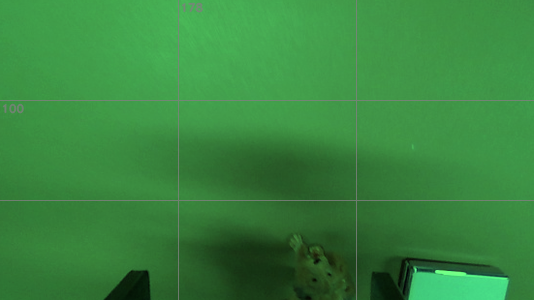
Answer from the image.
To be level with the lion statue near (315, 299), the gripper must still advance 33 millimeters.
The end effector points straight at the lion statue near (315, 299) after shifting 26 millimeters to the right and 26 millimeters down.
